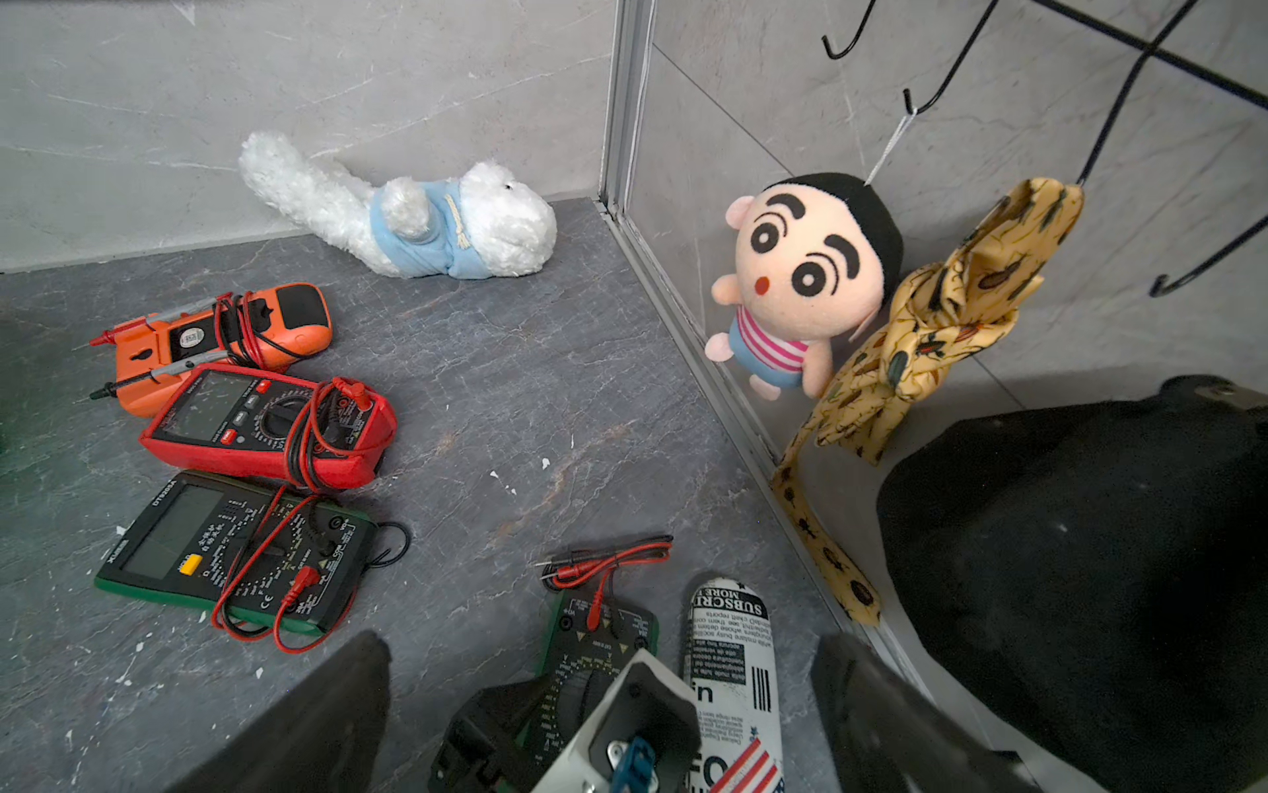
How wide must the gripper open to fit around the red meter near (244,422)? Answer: Approximately 8.1 cm
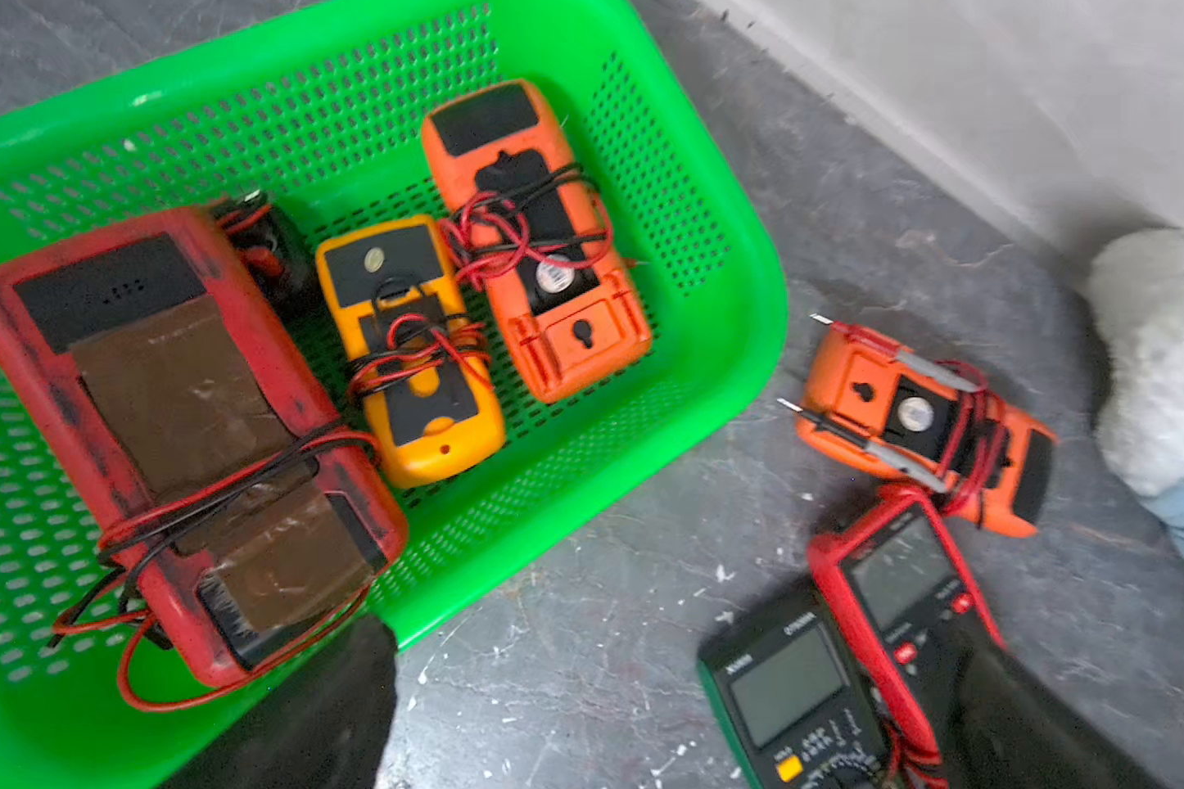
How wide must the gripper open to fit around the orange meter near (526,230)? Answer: Approximately 8.8 cm
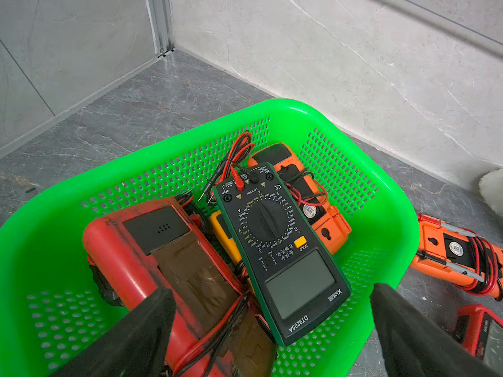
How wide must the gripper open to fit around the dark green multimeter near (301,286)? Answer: Approximately 8.0 cm
